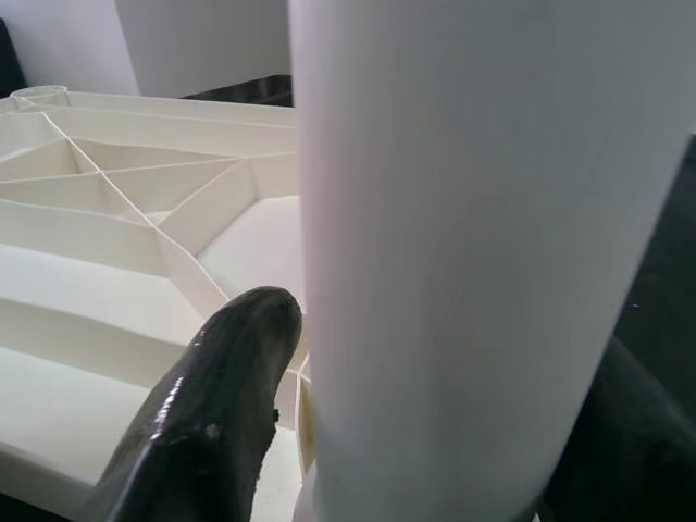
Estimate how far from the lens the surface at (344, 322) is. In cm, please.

Around 5.6 centimetres

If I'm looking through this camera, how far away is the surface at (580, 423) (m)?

Around 0.060 metres

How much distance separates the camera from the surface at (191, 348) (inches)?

Around 2.8 inches

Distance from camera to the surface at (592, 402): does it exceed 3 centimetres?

Yes

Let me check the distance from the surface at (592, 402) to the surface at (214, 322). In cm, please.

Around 5.8 centimetres

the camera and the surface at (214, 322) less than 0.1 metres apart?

Yes

